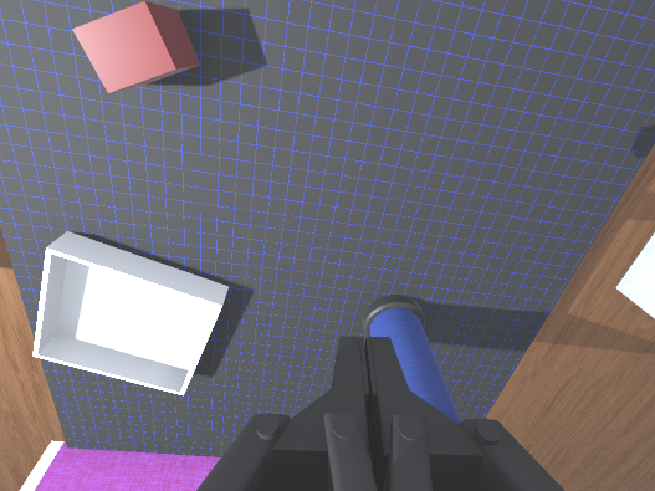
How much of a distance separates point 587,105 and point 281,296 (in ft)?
1.42

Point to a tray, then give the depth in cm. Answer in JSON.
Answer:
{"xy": [123, 313], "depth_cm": 49.9}

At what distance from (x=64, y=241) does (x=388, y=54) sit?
0.43 metres

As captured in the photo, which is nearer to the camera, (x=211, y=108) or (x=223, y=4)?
(x=223, y=4)

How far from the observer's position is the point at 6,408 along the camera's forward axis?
1951mm

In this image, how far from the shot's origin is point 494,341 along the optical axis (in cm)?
56.5

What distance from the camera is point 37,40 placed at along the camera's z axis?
32.9cm

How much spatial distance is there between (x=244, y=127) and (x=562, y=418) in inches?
105.70

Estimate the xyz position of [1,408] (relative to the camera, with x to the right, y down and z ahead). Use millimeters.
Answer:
(-1837, 916, 1949)

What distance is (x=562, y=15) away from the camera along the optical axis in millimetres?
343

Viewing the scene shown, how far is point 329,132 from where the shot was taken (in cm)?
38.8

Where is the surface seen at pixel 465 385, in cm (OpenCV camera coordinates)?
(23.8, 24.2, 61.7)

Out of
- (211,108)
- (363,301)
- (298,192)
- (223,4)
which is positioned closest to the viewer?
(223,4)

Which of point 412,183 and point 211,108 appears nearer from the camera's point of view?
point 211,108

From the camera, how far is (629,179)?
1.430 feet

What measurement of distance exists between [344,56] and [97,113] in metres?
0.27

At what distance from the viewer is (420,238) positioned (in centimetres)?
46.3

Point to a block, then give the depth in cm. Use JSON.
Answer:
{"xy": [137, 46], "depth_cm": 27.2}

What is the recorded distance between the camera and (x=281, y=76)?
1.170ft
